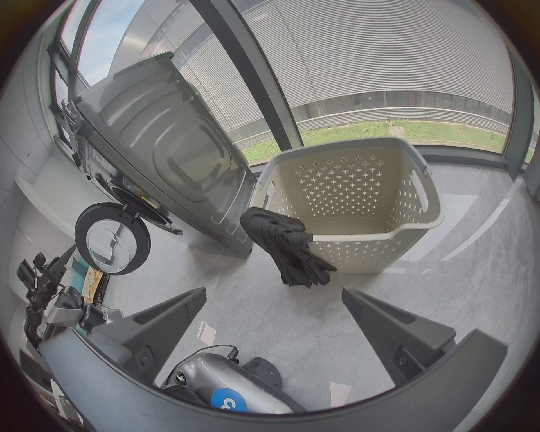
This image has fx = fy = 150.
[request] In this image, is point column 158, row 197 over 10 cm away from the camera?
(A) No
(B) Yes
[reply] (B) Yes
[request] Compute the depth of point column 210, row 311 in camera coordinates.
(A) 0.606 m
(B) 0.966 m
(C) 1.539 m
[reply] (A) 0.606 m
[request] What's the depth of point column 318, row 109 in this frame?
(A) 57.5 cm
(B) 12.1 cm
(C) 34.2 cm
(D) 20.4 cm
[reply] (A) 57.5 cm
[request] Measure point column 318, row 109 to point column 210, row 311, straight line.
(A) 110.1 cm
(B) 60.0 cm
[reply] (A) 110.1 cm
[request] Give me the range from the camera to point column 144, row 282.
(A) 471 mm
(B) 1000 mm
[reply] (B) 1000 mm
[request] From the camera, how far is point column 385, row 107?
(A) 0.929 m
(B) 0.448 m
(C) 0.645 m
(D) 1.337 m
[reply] (B) 0.448 m
